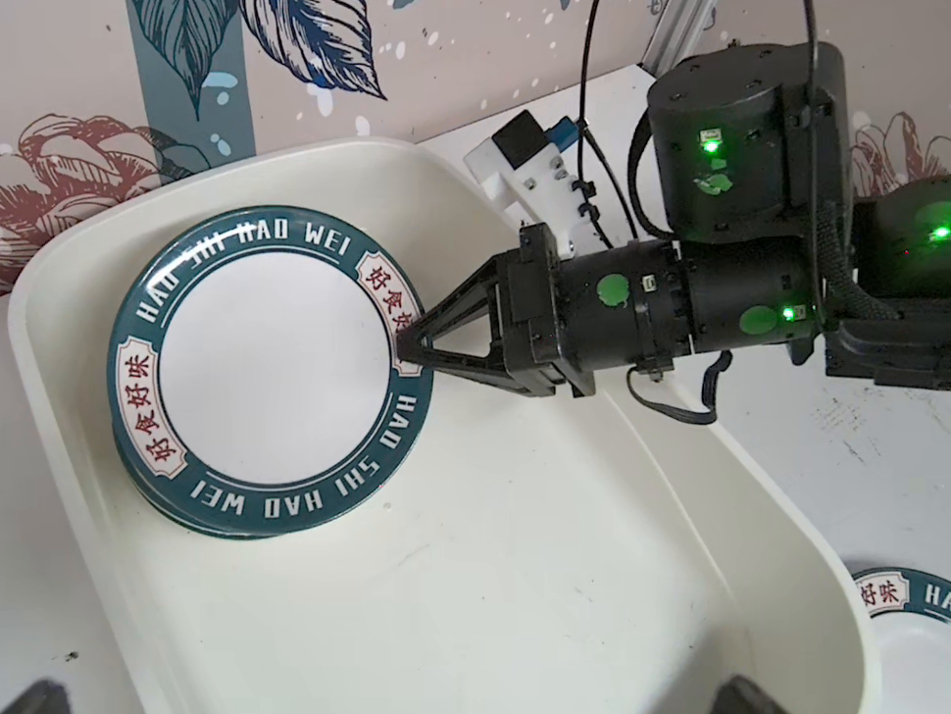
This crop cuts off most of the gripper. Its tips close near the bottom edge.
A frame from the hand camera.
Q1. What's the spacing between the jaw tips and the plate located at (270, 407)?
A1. approximately 325 mm

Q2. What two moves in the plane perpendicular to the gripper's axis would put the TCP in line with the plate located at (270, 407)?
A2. left by 72 mm, down by 138 mm

